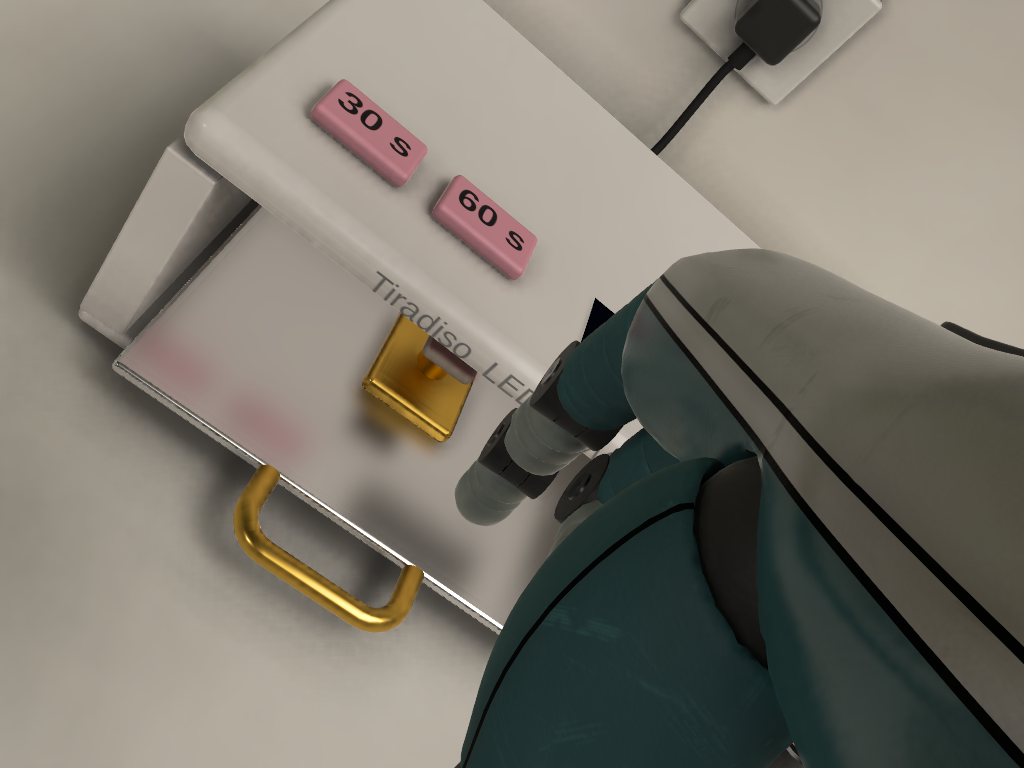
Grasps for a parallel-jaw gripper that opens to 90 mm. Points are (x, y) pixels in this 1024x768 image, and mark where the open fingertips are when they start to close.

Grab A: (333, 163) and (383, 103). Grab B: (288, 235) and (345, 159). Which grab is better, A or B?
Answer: A

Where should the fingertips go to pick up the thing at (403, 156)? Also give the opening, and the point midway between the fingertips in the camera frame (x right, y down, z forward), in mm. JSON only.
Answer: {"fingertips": [[325, 186], [416, 107]], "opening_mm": 64, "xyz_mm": [-42, -73, 288]}

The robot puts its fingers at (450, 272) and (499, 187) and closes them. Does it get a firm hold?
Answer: Yes

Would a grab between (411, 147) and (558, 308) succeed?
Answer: No

